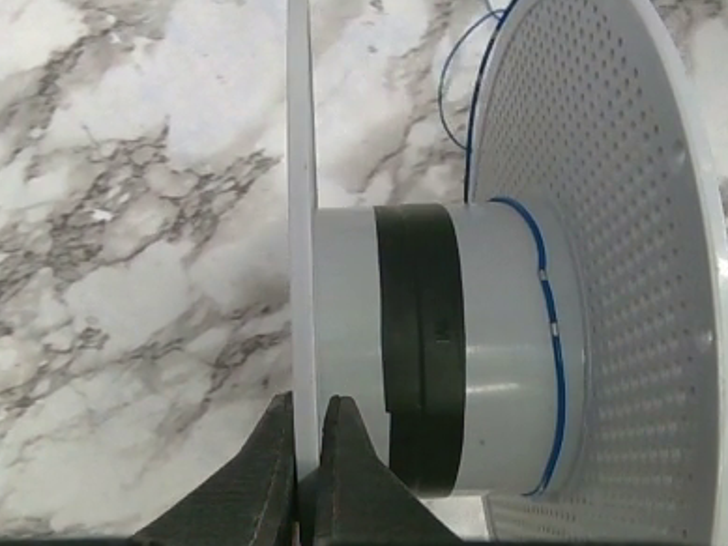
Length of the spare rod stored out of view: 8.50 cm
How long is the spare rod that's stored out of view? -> The spare rod is 8.50 cm long.
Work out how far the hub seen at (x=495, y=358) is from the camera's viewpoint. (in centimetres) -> About 16.7 cm from the camera.
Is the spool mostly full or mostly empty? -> It is mostly empty, with only a little blue strand left on it.
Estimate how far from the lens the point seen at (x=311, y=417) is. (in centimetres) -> It's 11.1 cm away.
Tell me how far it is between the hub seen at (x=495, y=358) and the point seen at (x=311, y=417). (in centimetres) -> roughly 6.8 cm
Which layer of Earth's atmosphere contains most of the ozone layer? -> The stratosphere
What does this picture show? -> It shows a close-up of a white spool-like object with a perforated flange, resting on a marble-patterned surface with dark gripper fingers at the bottom edge.
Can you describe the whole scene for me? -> A white spool-like object with a wide, hole-covered flange sits on a white and grey marble-patterned surface. Its central cylinder has a black band around it and a thin blue strand near the perforated flange. Dark gripper fingers reach in from the bottom, around the edge of a thin white plate.
